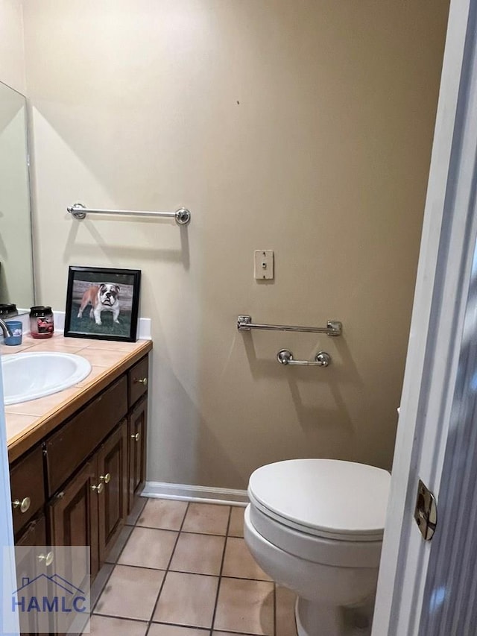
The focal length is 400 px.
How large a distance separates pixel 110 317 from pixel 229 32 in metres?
1.27

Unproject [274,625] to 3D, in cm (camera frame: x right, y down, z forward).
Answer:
(12, 103, 135)

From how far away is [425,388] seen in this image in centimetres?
51

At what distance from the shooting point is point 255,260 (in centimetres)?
174

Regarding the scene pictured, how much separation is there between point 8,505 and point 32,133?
5.44 feet

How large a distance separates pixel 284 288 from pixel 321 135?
640 mm

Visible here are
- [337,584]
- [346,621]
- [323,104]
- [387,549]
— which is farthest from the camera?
[323,104]

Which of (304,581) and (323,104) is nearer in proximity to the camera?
(304,581)

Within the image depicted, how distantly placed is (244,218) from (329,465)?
1031 mm

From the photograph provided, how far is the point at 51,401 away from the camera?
43.4 inches

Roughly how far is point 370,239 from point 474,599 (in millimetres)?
1366

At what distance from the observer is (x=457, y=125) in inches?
18.2

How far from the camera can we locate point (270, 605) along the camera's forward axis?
4.69 feet

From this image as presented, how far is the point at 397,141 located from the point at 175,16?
3.34 feet

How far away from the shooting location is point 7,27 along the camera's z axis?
1588 mm

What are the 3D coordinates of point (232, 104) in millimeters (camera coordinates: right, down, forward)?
(-26, -877, 1651)

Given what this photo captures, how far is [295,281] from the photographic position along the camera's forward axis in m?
1.74

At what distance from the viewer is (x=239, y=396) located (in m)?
1.85

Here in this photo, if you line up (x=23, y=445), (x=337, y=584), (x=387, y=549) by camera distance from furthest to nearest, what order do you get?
(x=337, y=584) > (x=23, y=445) > (x=387, y=549)

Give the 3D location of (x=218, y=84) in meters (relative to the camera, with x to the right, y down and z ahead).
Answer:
(-0.08, -0.95, 1.64)

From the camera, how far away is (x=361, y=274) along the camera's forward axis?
1705 mm

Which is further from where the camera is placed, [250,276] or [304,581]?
[250,276]

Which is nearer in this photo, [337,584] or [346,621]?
[337,584]
